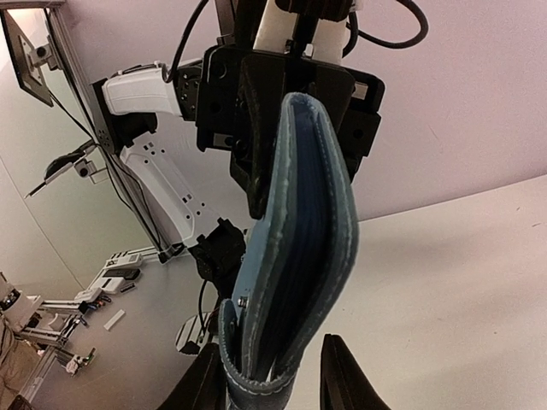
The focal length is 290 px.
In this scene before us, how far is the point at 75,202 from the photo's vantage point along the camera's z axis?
1.218 m

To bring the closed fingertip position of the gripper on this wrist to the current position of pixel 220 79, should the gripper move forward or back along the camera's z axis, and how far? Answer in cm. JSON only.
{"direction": "forward", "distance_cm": 4.5}

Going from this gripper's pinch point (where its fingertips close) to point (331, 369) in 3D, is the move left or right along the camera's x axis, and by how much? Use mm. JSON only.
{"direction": "right", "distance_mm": 19}

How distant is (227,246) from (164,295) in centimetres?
26.6

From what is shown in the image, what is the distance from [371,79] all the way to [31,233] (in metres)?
1.982

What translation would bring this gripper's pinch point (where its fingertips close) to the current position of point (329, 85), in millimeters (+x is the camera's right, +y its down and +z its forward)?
(28, -106, 29)

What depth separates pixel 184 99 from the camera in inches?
10.73

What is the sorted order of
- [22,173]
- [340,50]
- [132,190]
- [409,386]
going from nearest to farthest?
[340,50]
[409,386]
[132,190]
[22,173]

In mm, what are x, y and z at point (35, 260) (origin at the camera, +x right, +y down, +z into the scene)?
(-1557, 366, 1525)

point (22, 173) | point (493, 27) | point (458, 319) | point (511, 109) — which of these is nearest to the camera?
point (458, 319)

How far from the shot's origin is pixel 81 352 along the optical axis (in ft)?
1.705

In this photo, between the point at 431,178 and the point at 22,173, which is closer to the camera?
the point at 431,178

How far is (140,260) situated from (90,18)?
647mm

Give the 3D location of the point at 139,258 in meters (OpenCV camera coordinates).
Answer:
(-0.364, 0.151, 0.777)

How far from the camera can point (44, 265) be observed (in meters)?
1.532

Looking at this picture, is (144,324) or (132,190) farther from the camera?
(132,190)

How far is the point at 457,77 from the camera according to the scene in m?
0.452

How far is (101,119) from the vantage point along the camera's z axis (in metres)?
0.381

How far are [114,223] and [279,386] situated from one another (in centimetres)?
136.4

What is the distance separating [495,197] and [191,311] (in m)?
0.685

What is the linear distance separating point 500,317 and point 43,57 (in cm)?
101.5

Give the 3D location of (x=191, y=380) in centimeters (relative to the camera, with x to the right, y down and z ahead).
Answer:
(-2.1, 4.7, 6.8)

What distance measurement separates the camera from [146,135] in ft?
1.433

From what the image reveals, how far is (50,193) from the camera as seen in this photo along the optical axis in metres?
1.224

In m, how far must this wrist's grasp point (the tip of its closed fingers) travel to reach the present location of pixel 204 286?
0.522

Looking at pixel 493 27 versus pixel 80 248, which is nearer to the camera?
pixel 493 27

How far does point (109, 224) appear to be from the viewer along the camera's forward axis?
123.7cm
